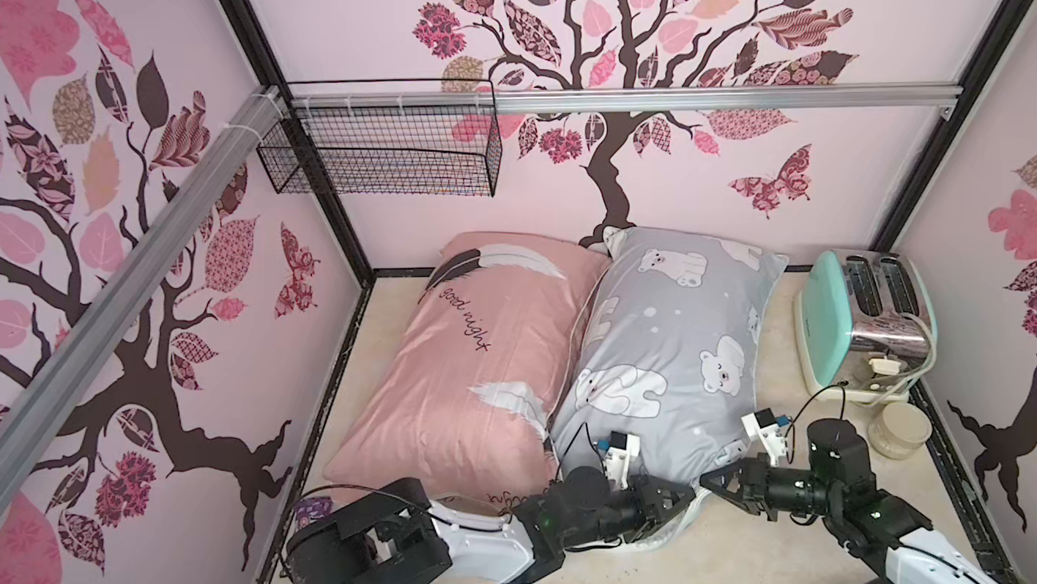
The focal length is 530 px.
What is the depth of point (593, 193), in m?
1.140
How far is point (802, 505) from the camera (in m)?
0.685
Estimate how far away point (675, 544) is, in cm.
85.3
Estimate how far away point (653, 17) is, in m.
0.864
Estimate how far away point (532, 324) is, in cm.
96.1
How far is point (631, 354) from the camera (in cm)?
89.2
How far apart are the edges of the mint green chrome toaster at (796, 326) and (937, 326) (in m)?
0.249
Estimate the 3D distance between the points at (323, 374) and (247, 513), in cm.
32.2
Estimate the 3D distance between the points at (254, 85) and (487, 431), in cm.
69.5
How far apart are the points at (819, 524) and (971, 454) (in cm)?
34.3
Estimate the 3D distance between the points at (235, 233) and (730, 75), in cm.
86.7
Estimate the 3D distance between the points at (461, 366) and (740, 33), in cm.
72.6
